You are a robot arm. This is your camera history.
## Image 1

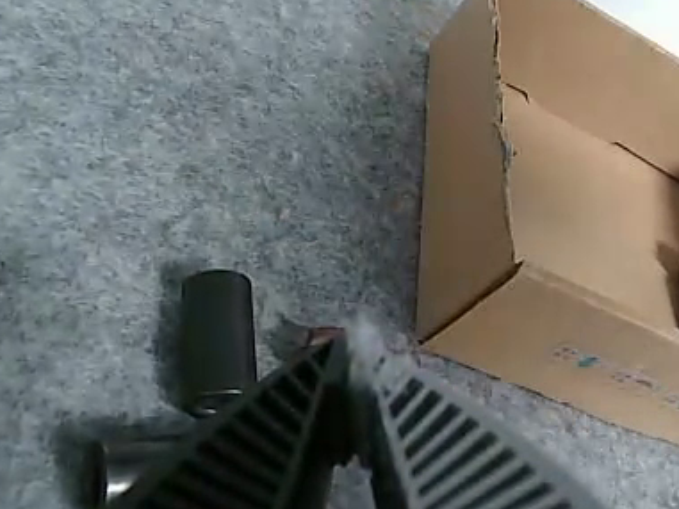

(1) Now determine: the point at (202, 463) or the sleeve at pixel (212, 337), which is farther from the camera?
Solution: The sleeve at pixel (212, 337).
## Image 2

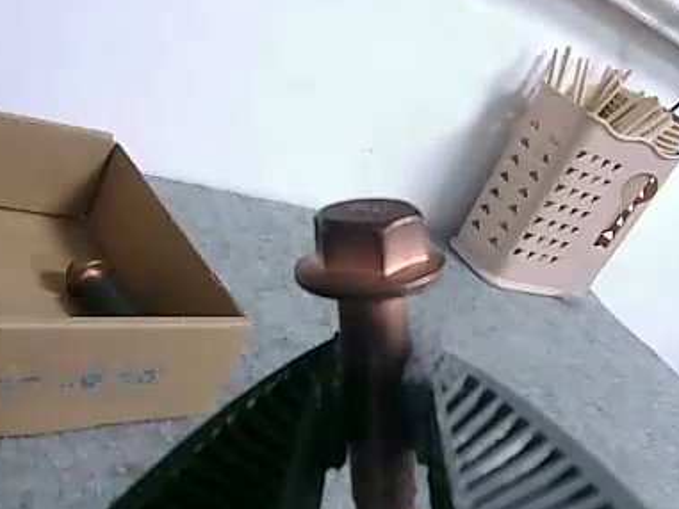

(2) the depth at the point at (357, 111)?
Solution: 58.9 centimetres.
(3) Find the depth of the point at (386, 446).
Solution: 11.3 centimetres.
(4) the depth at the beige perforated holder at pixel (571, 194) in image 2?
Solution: 67.2 centimetres.
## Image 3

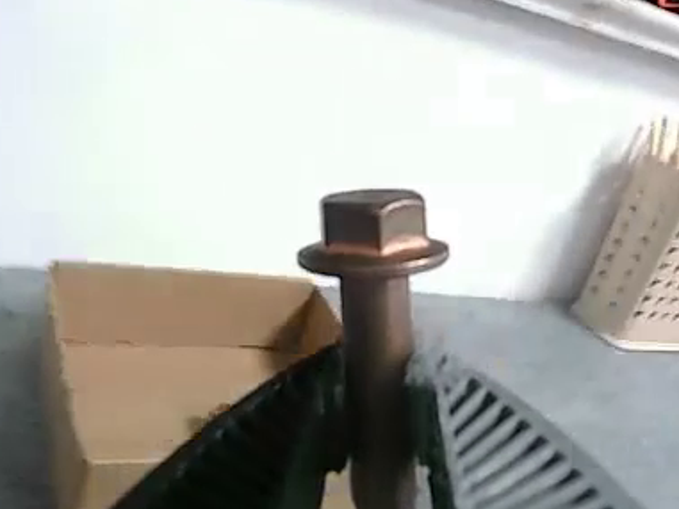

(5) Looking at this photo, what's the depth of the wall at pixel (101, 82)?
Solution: 47.5 centimetres.
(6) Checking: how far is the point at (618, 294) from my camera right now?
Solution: 68.2 centimetres.
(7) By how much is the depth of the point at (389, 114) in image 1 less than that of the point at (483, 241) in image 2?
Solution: 40.1 centimetres.
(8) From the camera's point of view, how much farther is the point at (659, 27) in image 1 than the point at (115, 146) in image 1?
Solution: 17.4 centimetres.
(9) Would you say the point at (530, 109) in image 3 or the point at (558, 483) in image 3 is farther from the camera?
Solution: The point at (530, 109) in image 3.
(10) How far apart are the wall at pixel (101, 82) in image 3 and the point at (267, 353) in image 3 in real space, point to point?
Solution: 18.8 centimetres.
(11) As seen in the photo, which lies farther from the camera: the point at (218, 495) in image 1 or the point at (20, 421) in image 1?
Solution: The point at (20, 421) in image 1.
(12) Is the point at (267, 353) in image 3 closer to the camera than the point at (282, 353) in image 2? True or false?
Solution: False.
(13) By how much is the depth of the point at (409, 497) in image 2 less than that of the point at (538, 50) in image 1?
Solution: 21.8 centimetres.
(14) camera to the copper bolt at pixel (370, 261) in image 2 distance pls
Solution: 10.2 centimetres.
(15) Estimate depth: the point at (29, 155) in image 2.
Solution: 39.3 centimetres.
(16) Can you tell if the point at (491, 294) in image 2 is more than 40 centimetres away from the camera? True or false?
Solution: True.
